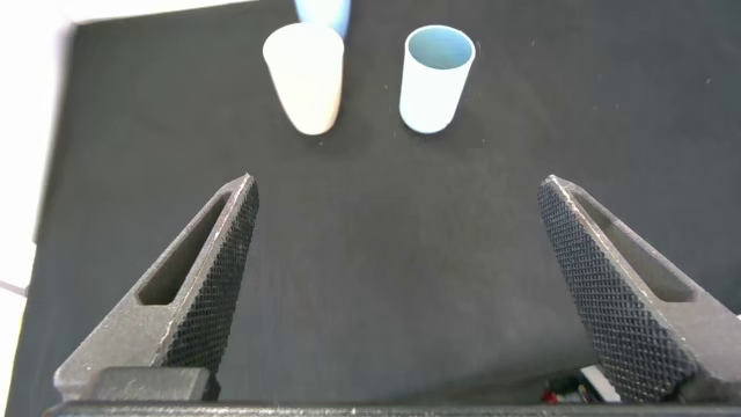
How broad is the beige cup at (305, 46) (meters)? 0.069 meters
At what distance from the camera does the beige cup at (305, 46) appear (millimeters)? 375 millimeters
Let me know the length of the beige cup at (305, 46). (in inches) 4.5 inches
